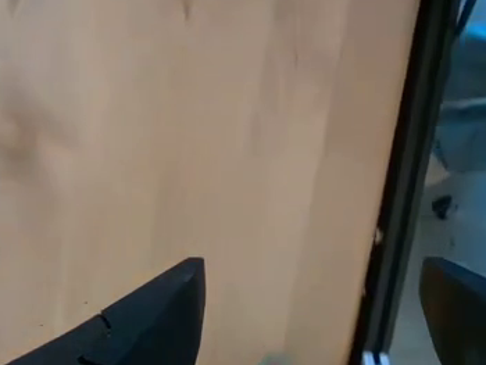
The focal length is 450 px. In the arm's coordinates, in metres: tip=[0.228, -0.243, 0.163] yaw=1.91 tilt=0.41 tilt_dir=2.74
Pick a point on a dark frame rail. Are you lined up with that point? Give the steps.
Dark frame rail: at (404, 226)
Where the gripper would land: (206, 221)
Error right in the picture ≈ 0.136 m
Error up in the picture ≈ -0.009 m
Picture right, in the arm's axes = (cos(yaw), sin(yaw)) = (cos(1.91), sin(1.91)) = (-0.333, 0.943)
Picture up, in the arm's axes = (-sin(yaw), cos(yaw)) = (-0.943, -0.333)
Move = error right · picture right + error up · picture up = 0.136 · (-0.333, 0.943) + (-0.009) · (-0.943, -0.333) = (-0.037, 0.131) m
Target = tip + move = (0.228, -0.243) + (-0.037, 0.131) = (0.191, -0.112) m
Distance to move = √((-0.037)² + 0.131²) = 0.136 m
Lined up (within 0.02 m)? 0.136 ≥ 0.02, so no
